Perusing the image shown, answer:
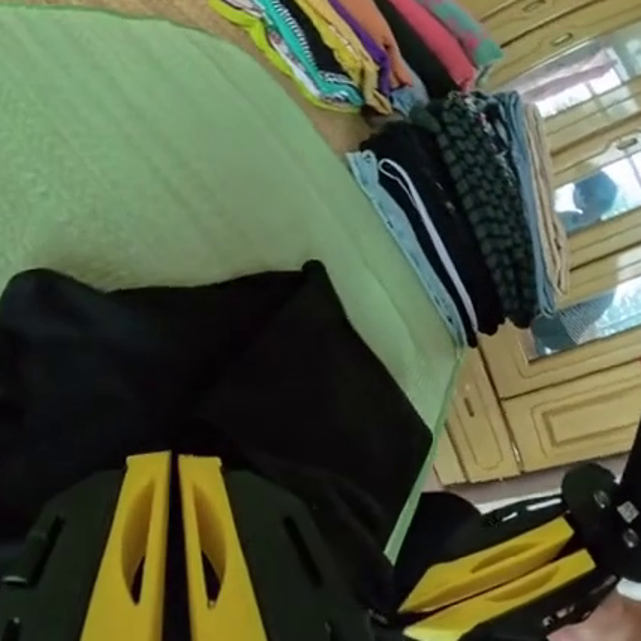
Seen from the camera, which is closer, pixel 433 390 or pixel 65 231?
pixel 65 231

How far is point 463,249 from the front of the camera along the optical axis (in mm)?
581

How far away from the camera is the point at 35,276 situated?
145 millimetres

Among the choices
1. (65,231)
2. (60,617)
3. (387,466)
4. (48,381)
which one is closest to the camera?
(60,617)

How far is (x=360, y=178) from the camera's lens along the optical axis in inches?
23.20

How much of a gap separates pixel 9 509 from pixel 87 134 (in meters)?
0.233

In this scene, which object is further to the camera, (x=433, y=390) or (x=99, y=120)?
(x=433, y=390)

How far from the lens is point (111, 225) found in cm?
21.8

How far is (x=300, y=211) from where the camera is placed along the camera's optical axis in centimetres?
40.2

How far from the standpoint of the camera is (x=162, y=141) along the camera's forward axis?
0.965 ft

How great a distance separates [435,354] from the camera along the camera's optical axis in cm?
52.3

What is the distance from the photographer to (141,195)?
24.8 centimetres

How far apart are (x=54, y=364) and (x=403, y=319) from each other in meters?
0.392

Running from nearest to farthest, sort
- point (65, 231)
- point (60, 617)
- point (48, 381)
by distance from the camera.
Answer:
point (60, 617) → point (48, 381) → point (65, 231)

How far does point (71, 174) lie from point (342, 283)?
24.5cm

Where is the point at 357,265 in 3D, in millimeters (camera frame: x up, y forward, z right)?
(55, 445, 38)

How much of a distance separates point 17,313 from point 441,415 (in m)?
0.430

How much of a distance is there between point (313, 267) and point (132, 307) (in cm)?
17.4

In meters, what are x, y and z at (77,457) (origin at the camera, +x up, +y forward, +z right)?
(-0.048, 0.135, -0.091)

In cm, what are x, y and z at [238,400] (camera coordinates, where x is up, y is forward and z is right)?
(-4.1, 21.5, -4.1)

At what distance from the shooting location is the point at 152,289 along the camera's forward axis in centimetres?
20.4

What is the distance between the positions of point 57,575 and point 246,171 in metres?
0.351
